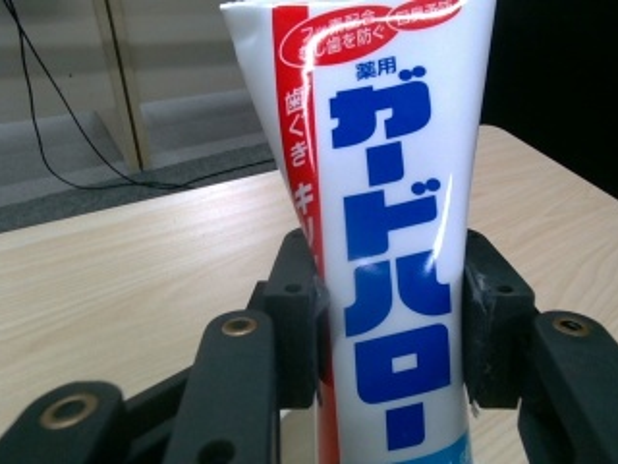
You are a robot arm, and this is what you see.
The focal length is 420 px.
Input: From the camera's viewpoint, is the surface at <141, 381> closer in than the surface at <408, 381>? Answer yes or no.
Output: no
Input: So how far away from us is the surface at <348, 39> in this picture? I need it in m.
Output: 0.075
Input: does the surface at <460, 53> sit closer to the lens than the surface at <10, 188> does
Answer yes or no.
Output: yes
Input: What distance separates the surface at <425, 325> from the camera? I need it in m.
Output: 0.081
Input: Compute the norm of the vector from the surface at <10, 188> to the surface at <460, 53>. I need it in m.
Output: 1.564
